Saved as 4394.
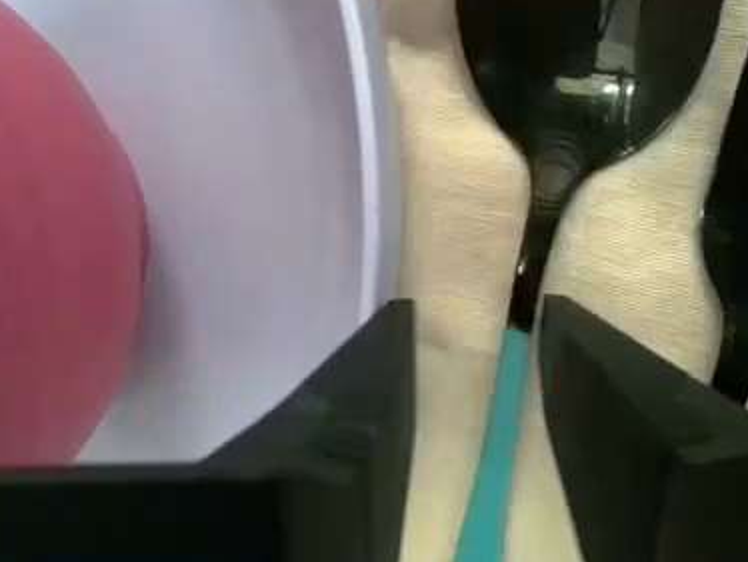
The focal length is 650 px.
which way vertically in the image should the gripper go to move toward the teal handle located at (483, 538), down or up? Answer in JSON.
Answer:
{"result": "down"}
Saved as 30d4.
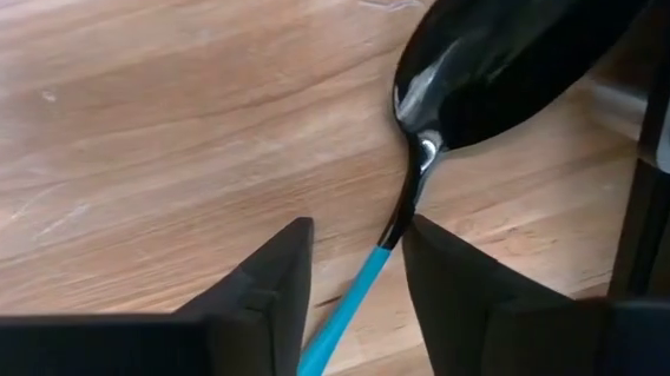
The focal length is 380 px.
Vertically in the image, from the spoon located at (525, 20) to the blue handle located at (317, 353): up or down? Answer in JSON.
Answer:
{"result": "down"}
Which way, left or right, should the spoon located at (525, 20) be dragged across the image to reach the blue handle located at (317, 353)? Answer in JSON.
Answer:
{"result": "left"}
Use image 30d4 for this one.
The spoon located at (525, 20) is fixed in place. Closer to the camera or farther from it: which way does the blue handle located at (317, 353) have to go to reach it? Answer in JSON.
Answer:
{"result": "closer"}
